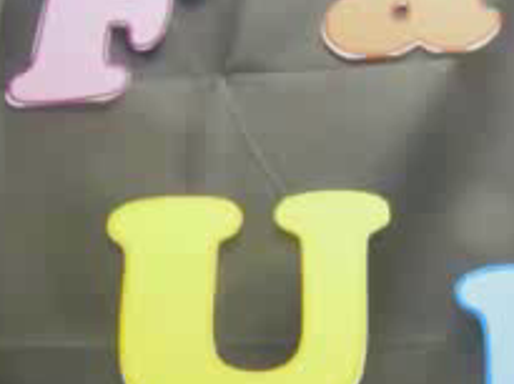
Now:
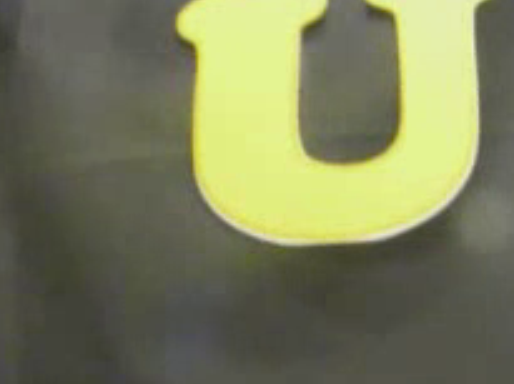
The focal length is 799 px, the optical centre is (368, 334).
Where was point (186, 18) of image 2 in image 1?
[116, 221]
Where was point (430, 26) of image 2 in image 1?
[329, 252]
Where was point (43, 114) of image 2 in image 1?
out of view
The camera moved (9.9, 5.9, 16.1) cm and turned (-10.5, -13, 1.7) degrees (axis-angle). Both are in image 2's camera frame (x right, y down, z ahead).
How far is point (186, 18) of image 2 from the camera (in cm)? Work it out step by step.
In image 1: (116, 221)
Lens distortion: too large to triangulate
Depth by eye ≈ 81.2 cm
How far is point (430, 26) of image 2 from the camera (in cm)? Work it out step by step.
In image 1: (329, 252)
Lens distortion: too large to triangulate
Depth by eye ≈ 76.0 cm
